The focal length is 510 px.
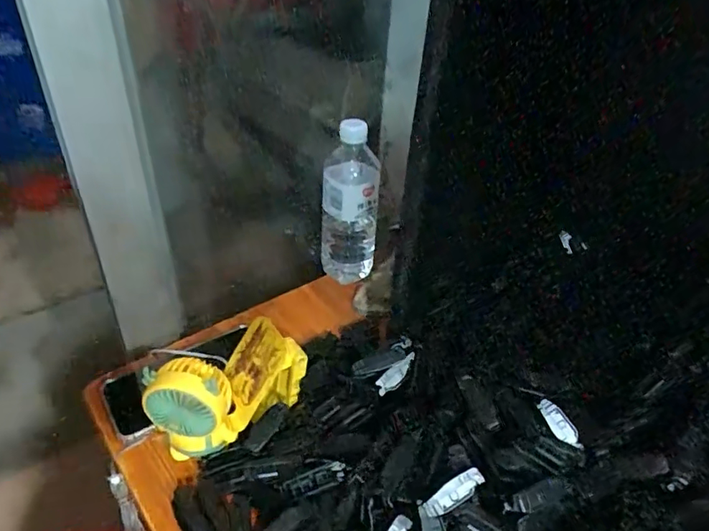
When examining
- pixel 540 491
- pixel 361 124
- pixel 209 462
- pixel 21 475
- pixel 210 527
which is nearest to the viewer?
pixel 540 491

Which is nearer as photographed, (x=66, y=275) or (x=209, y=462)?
(x=209, y=462)

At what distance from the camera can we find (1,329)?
1.361 m

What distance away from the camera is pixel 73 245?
1.658 m

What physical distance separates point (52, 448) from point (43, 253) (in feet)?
2.390

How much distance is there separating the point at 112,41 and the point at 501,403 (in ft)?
1.410

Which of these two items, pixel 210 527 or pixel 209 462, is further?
pixel 209 462

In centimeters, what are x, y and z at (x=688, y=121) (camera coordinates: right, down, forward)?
(27.3, -11.8, 41.5)

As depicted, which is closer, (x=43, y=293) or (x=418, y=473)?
(x=418, y=473)

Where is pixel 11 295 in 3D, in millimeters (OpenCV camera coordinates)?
(-1080, 94, 1596)

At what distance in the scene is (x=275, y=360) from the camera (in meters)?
0.440

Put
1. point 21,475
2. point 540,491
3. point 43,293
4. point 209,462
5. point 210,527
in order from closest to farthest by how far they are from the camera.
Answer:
1. point 540,491
2. point 210,527
3. point 209,462
4. point 21,475
5. point 43,293

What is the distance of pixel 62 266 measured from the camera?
5.393 feet

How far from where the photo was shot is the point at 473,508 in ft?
1.222

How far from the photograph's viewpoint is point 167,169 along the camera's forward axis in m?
0.693

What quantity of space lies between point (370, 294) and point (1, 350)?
118.9cm

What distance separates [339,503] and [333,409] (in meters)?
0.081

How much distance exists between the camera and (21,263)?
1.633m

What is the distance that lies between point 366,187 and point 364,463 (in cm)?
31.7

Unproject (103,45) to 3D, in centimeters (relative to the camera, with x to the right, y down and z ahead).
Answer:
(-20.3, -17.8, 41.1)

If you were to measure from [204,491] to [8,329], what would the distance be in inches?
48.40

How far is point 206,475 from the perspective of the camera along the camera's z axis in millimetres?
441

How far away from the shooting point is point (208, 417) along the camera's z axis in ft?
1.343
